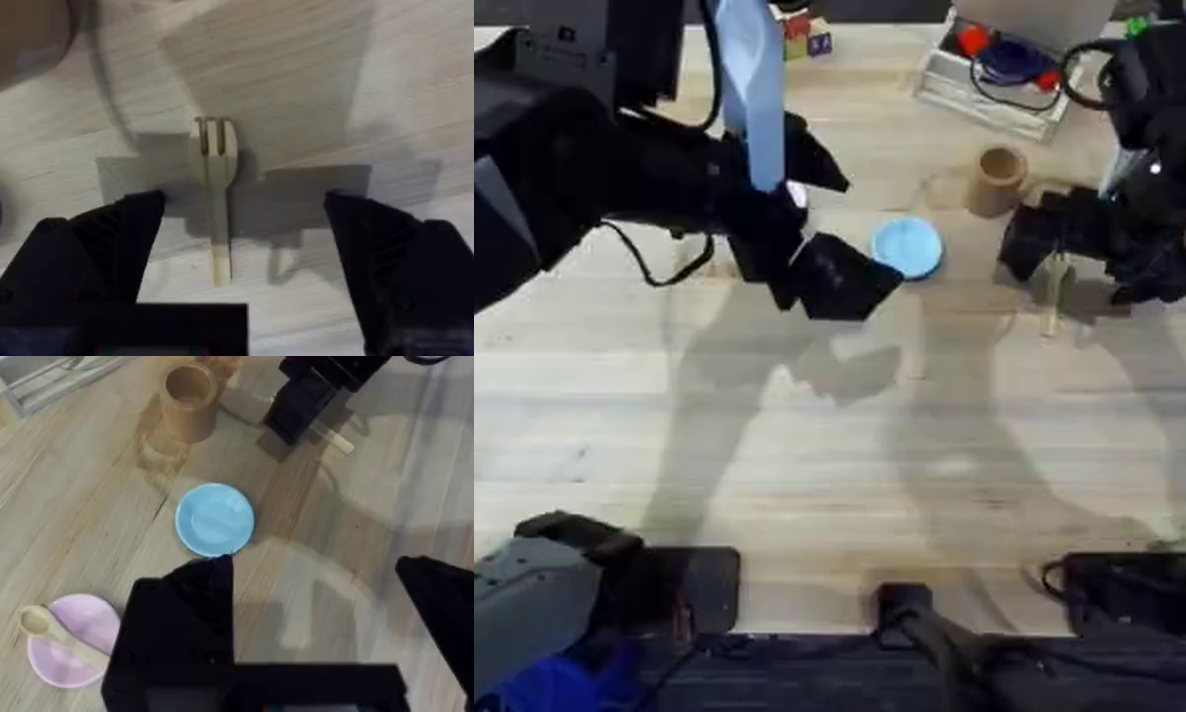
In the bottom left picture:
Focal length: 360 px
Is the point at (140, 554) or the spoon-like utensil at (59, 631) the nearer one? The spoon-like utensil at (59, 631).
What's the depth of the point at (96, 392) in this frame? 405 millimeters.
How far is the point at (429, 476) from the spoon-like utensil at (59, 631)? 418 millimeters.
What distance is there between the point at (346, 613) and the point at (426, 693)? 102 millimeters.
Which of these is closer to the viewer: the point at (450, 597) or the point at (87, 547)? The point at (450, 597).
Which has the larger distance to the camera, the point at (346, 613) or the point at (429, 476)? The point at (429, 476).
